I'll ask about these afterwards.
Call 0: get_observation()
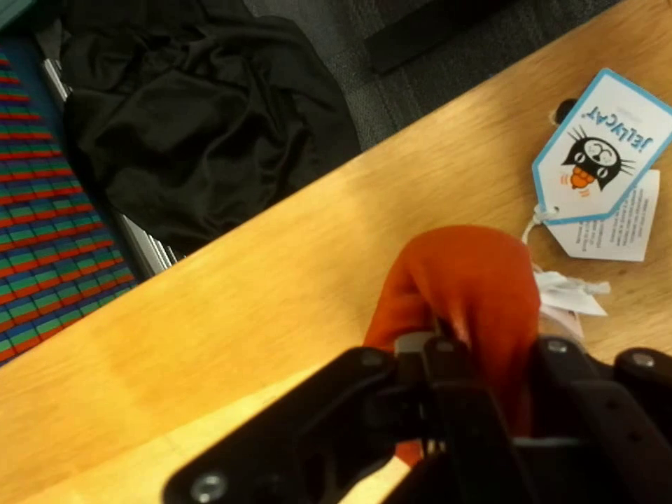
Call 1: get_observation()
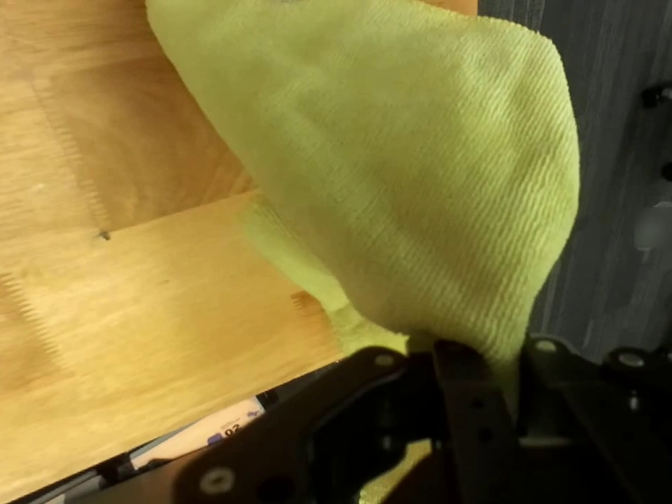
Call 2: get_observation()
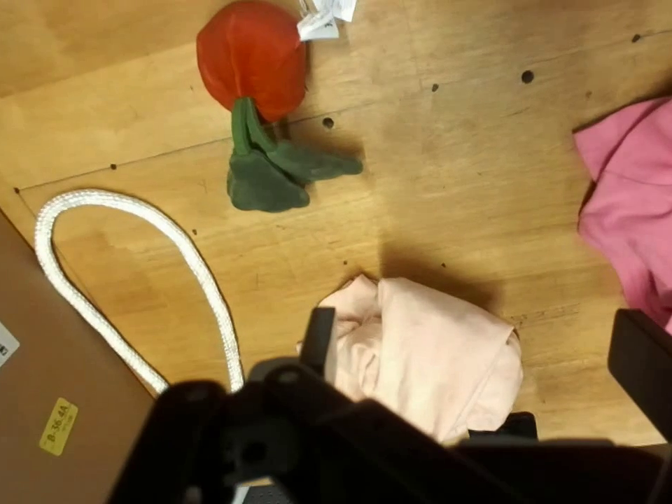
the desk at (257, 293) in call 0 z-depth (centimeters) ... 22.3
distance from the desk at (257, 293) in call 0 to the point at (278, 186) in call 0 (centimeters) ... 90.9
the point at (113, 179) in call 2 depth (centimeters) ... 47.8
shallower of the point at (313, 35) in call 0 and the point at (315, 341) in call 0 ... point at (315, 341) in call 0
